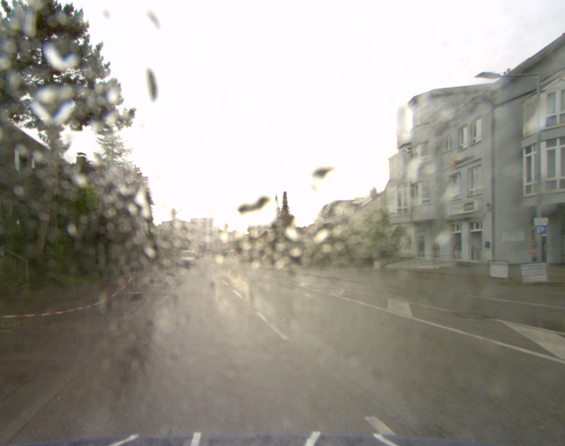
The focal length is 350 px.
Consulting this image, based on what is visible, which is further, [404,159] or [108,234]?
[404,159]

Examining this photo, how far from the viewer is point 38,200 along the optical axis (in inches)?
558

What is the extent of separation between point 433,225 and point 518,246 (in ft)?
25.4

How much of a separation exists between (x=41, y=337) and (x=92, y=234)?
39.3 feet

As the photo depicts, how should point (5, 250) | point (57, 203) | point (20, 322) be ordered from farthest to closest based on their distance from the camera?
point (57, 203)
point (5, 250)
point (20, 322)

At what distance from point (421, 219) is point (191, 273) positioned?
1810 cm

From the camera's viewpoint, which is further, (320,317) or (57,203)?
(57,203)

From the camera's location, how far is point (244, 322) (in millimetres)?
8418

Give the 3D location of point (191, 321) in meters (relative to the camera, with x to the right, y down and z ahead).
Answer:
(-2.33, 2.49, 8.43)

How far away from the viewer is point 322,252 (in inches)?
1574

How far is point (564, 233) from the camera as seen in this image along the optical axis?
2239 centimetres

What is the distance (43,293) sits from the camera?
11801mm

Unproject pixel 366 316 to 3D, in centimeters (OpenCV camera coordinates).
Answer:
(197, 241, 951)

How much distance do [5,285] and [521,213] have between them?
24.7 m

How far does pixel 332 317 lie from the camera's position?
9110mm

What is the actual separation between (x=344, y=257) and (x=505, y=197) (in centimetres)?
2319

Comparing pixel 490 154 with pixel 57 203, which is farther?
pixel 490 154

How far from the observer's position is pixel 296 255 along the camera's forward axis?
187 ft

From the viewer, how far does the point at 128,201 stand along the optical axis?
971 inches

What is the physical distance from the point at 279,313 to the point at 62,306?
6.58 m

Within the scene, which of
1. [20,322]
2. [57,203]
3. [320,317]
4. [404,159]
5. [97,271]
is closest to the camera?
[20,322]

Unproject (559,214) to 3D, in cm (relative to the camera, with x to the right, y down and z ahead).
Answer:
(1371, -22, 2238)

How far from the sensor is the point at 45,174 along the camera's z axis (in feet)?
47.4
